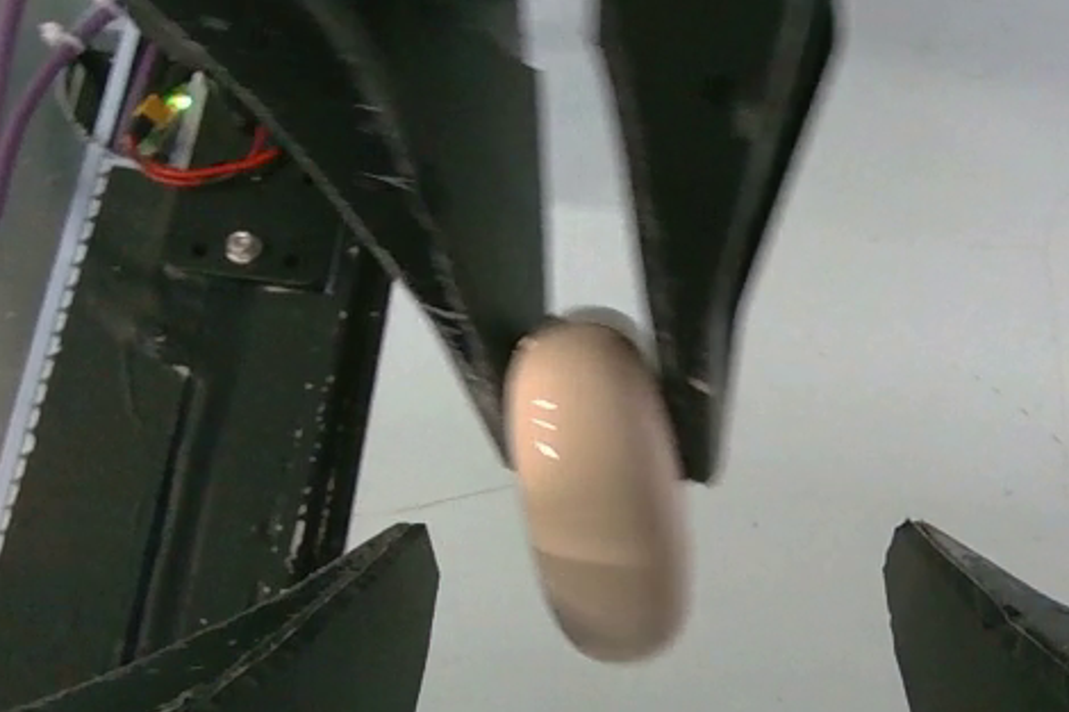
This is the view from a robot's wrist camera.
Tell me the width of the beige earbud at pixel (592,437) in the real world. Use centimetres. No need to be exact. 2 cm
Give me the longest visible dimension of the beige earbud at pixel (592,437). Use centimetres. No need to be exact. 5 cm
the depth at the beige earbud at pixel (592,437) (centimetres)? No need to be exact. 14 cm
